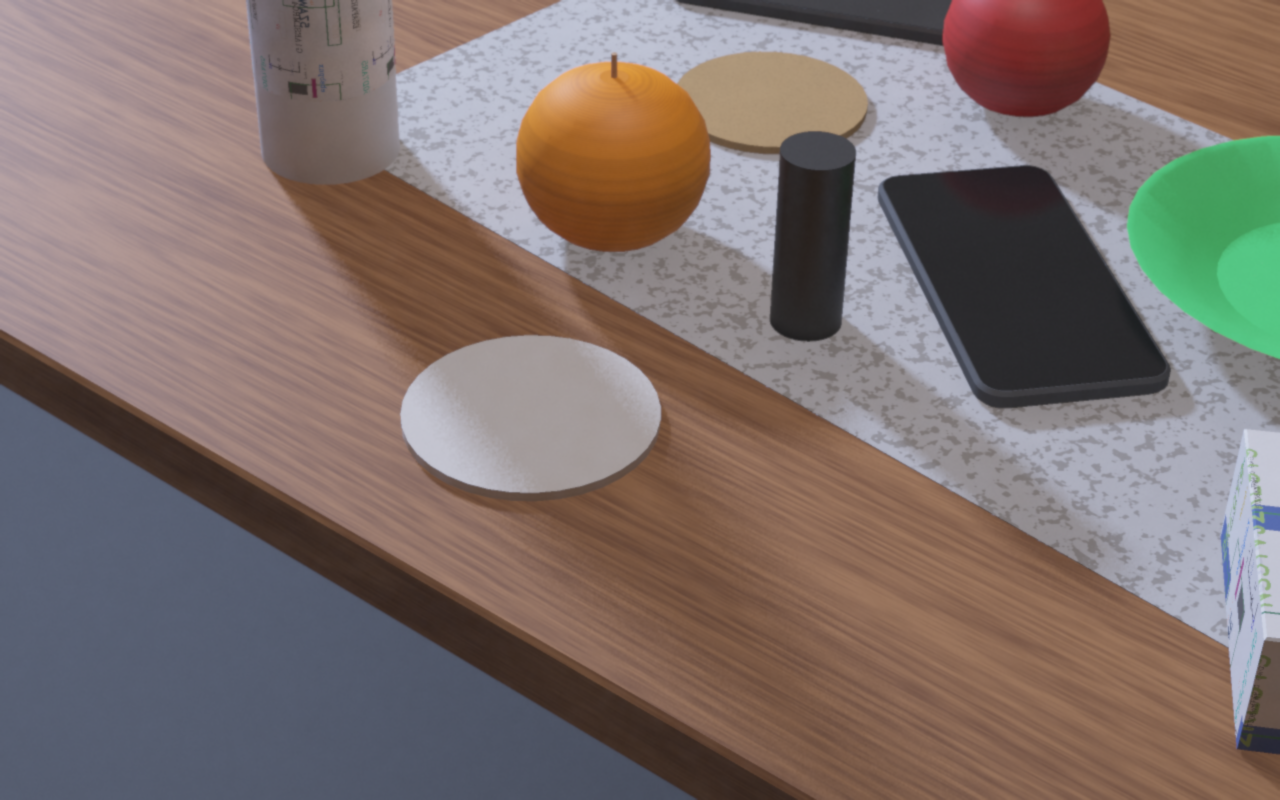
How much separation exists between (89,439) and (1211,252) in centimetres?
119.3

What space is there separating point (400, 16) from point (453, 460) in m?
0.350

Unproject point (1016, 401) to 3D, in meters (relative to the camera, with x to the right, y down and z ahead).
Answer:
(0.139, 0.001, 0.830)

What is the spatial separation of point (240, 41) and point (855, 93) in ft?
0.950

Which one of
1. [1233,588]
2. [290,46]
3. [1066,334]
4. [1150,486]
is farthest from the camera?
[290,46]

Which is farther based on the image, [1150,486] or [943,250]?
[943,250]

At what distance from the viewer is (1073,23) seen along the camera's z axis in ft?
3.160

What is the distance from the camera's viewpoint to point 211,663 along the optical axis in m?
1.664

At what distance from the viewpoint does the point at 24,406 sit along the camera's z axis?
1912 millimetres

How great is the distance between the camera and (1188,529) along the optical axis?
77.9cm

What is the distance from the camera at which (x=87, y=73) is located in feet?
3.369

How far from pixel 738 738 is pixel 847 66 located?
1.440 ft

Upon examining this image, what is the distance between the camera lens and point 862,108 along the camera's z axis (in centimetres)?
100.3

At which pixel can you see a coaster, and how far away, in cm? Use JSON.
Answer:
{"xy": [530, 418], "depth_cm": 81.8}

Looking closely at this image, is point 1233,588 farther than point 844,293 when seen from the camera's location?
No

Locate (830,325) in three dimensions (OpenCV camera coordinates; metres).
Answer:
(0.073, -0.029, 0.864)

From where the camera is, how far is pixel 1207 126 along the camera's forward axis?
3.295ft

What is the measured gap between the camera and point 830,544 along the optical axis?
2.526 ft
